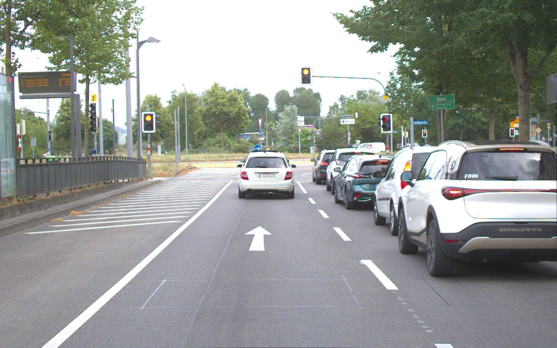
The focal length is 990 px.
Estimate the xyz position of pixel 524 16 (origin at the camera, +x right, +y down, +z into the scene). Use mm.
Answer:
(5084, -3155, 20435)

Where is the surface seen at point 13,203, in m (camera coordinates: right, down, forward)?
(-5.34, 0.67, 20.14)

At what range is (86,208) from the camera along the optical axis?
2437cm

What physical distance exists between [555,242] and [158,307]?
4.43 metres

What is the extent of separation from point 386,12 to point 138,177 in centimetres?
1220

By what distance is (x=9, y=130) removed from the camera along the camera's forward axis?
20190 millimetres

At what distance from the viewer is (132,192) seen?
32119 mm

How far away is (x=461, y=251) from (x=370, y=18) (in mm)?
22113

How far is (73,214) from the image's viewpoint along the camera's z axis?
22791 mm

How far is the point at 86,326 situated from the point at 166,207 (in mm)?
17564

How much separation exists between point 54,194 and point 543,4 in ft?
41.9

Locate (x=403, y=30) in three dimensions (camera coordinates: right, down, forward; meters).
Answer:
(3.95, -4.32, 30.86)

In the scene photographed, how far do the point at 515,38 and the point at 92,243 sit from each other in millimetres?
11442

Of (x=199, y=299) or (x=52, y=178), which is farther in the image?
(x=52, y=178)

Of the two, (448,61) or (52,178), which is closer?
(52,178)

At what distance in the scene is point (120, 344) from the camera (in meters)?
7.76

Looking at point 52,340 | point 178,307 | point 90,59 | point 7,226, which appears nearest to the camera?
point 52,340

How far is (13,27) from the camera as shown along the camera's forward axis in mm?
23332

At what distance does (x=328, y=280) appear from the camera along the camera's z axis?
11440 millimetres

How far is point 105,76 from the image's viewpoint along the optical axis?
33242 millimetres

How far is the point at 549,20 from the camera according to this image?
74.5ft

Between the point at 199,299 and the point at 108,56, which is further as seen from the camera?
the point at 108,56

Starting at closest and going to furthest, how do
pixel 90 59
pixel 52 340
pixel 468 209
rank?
pixel 52 340
pixel 468 209
pixel 90 59
